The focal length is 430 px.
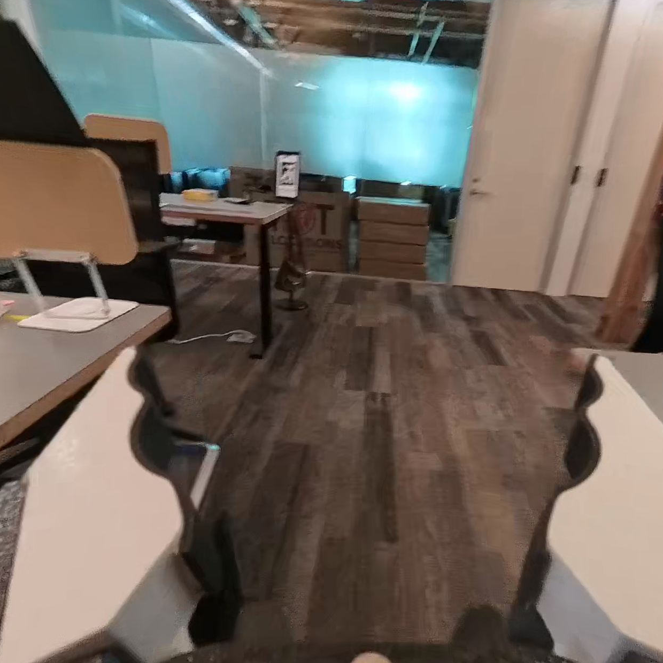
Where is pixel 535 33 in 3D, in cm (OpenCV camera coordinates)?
(170.3, -240.1, 374.3)

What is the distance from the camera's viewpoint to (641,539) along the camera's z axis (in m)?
0.063

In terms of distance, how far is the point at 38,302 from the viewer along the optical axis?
1.066 m

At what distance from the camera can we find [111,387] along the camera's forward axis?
0.358 feet

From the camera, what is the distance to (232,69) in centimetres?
411.1

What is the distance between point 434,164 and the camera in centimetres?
417.6

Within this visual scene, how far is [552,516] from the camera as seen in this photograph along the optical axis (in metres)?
0.067

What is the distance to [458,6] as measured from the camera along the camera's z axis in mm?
3785

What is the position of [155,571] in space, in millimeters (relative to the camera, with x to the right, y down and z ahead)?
(-26, 37, 63)

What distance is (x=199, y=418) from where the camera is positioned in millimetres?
1923

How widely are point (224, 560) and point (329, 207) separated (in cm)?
378.3

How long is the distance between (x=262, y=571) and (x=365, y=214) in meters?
3.741

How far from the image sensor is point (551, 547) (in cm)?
6.2

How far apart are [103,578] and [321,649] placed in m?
0.035

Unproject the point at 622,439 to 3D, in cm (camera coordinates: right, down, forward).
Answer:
(6.1, 2.3, 8.4)
